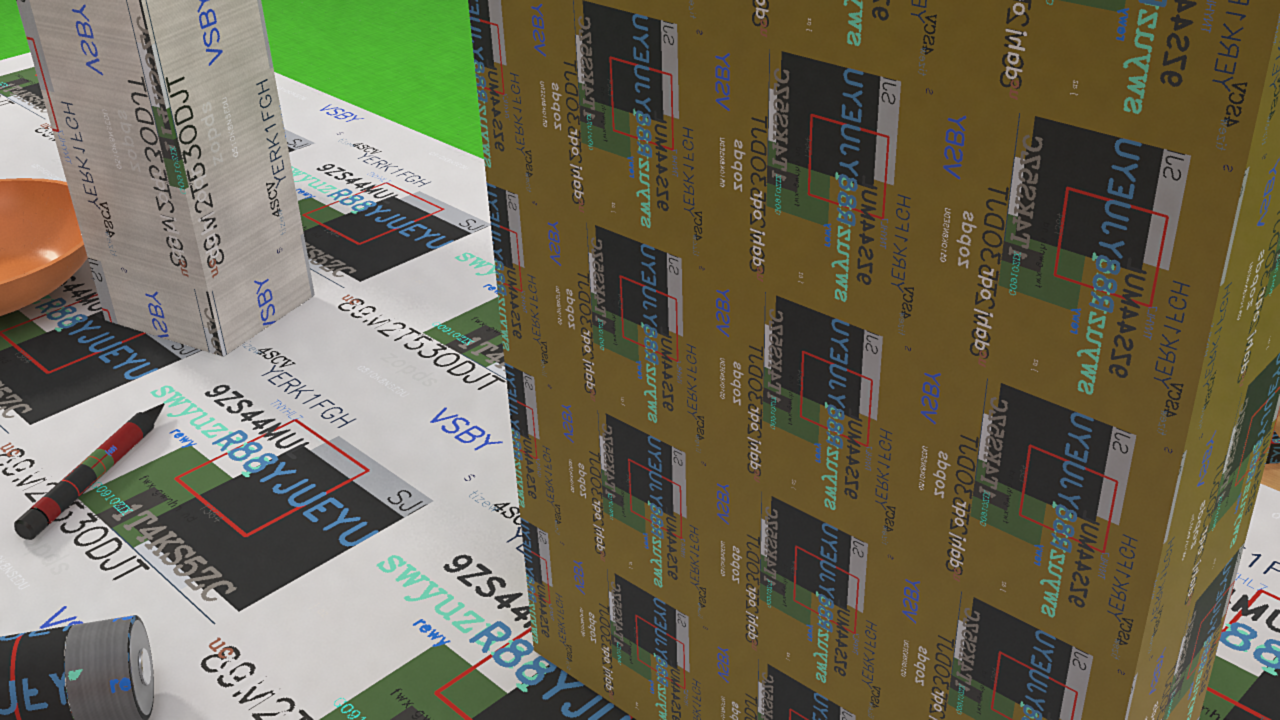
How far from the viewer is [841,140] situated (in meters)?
0.27

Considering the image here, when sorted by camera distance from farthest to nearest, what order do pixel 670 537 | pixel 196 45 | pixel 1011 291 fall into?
pixel 196 45, pixel 670 537, pixel 1011 291

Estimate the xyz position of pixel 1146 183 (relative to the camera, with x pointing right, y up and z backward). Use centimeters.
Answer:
(8.7, 3.0, -23.3)

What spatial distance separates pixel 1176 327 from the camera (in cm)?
24.0

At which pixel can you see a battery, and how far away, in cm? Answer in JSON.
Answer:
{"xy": [78, 672], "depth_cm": 41.1}

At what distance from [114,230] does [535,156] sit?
34.2 cm

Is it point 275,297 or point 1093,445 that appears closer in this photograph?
point 1093,445

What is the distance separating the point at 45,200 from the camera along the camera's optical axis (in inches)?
28.16

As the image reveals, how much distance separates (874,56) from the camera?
10.25 inches

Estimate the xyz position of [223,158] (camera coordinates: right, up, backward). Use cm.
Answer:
(-18.1, 8.7, -59.0)

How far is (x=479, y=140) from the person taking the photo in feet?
8.07

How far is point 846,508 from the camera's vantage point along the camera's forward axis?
31.8 cm

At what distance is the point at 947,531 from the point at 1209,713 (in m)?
0.18

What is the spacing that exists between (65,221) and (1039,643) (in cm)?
58.2

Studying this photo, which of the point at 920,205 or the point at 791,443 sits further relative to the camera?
the point at 791,443

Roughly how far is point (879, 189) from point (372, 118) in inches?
25.15

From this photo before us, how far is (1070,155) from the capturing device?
0.24 metres

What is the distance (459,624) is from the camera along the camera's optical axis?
1.524 feet
